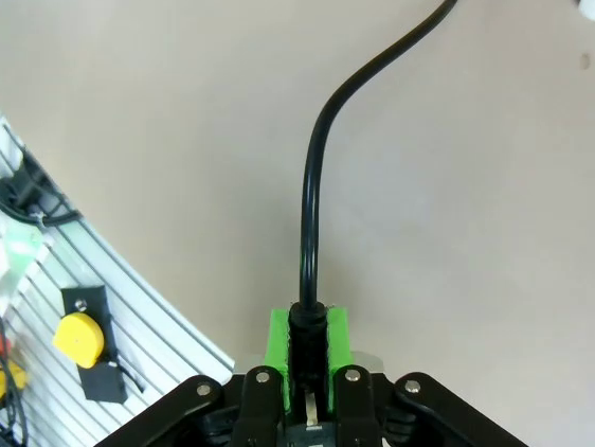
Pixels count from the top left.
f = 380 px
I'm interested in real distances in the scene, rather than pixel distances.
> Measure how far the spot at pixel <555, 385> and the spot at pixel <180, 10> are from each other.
41.3 centimetres
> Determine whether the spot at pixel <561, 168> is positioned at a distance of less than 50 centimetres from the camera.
yes
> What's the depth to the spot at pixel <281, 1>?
23.9 centimetres
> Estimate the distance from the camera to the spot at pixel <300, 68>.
24.1 centimetres
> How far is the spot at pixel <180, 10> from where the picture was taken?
24.3 centimetres
